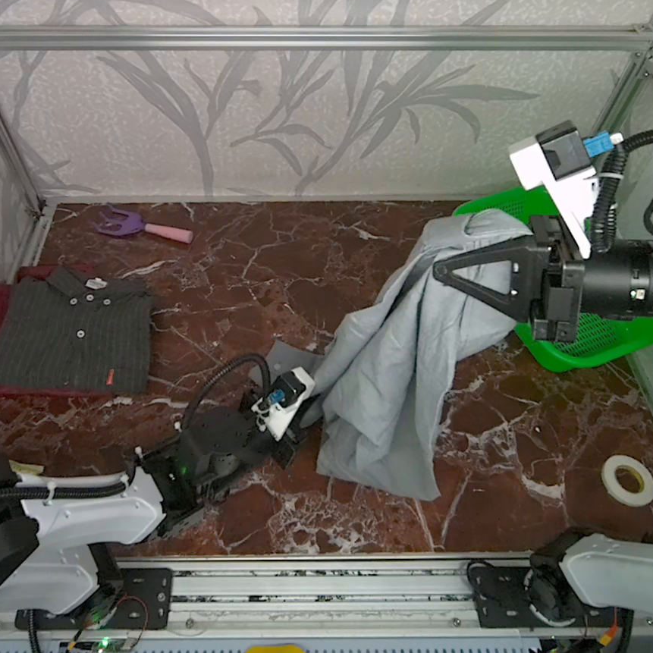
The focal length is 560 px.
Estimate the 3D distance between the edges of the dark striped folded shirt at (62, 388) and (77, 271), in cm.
22.8
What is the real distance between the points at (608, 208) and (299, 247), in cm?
80.7
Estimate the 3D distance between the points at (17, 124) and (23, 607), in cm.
84.2
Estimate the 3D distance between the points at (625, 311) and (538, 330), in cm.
6.6
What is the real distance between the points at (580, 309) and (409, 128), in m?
0.827
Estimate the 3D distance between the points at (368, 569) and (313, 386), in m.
0.315
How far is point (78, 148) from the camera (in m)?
1.184
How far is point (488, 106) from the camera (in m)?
1.116
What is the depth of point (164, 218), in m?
1.222
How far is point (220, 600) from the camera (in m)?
0.770
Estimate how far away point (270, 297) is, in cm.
108.8
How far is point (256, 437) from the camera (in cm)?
69.5
